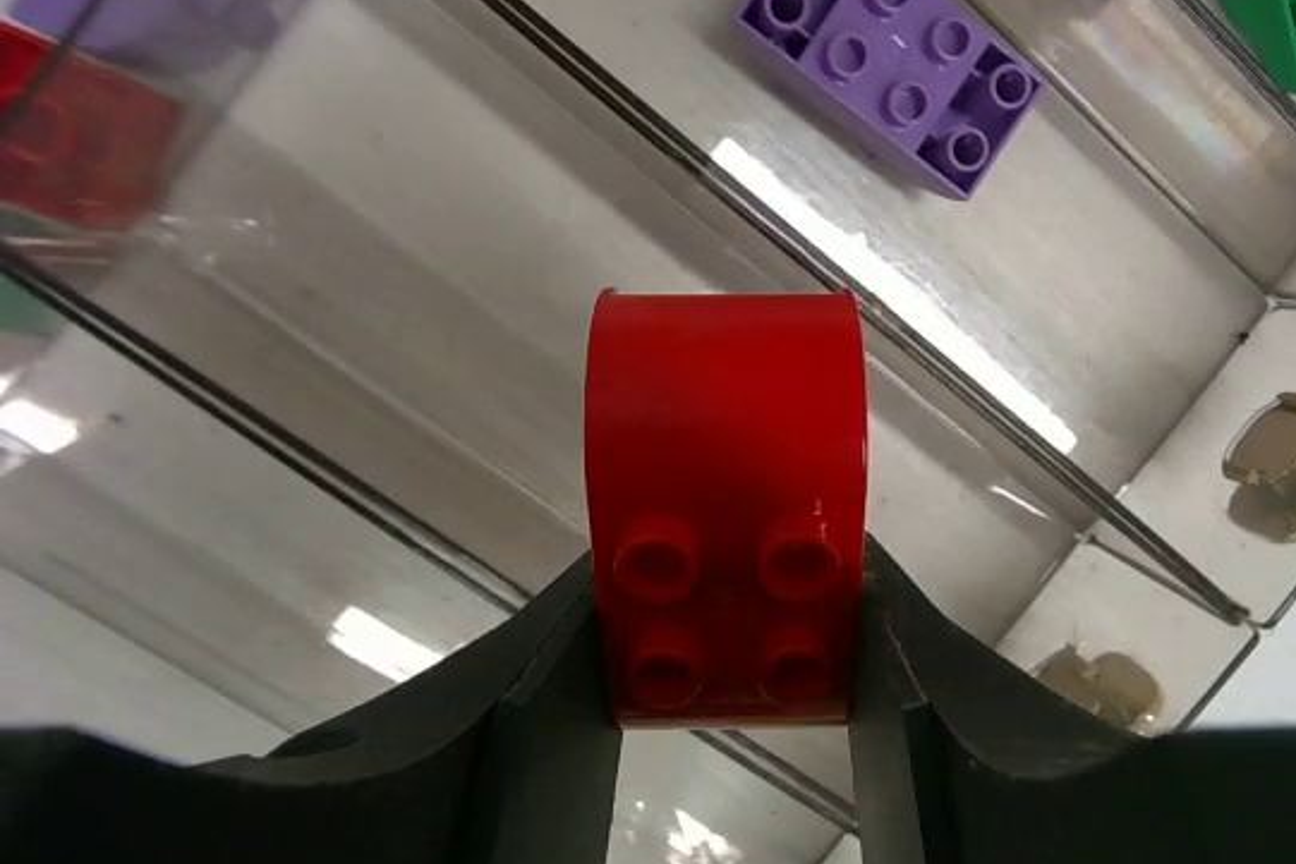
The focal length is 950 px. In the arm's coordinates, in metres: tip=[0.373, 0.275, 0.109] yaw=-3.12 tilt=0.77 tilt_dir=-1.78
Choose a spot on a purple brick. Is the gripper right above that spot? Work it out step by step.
Purple brick: at (865, 34)
Going straight down, the gripper lands at: (738, 557)
Gap right in the image ≈ 0.039 m
Gap up in the image ≈ 0.096 m
Image right, in the arm's axes = (cos(yaw), sin(yaw)) = (cos(-3.12), sin(-3.12)) = (-1.000, -0.022)
Image up, in the arm's axes = (-sin(yaw), cos(yaw)) = (0.022, -1.000)
Move = gap right × image right + gap up × image up = 0.039 × (-1.000, -0.022) + 0.096 × (0.022, -1.000) = (-0.037, -0.097) m
Goal = tip + move = (0.373, 0.275) + (-0.037, -0.097) = (0.336, 0.178) m
Distance to move = √((-0.037)² + (-0.097)²) = 0.104 m
Lined up (within 0.02 m)? 0.104 ≥ 0.02, so no
